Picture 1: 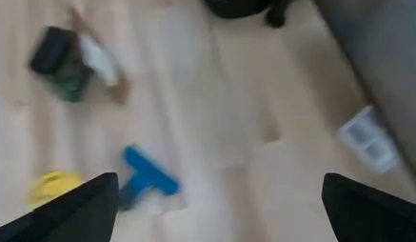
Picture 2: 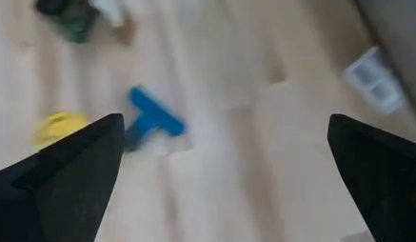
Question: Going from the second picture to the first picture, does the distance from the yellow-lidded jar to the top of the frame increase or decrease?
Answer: increase

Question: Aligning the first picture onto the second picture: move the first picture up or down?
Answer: up

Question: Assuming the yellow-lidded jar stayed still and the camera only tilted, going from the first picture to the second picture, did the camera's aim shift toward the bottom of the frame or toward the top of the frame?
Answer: toward the bottom of the frame

